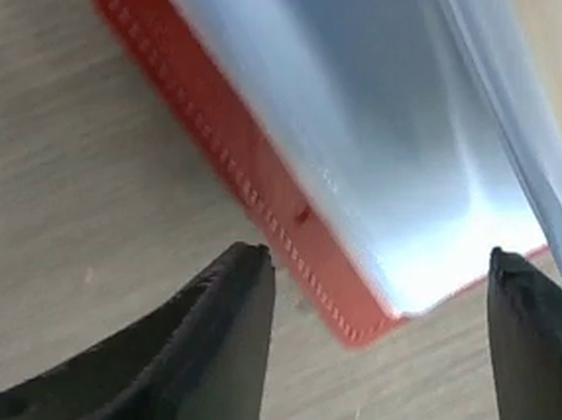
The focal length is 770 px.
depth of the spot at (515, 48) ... 97 mm
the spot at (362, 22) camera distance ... 139 mm
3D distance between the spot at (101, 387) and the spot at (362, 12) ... 84 mm
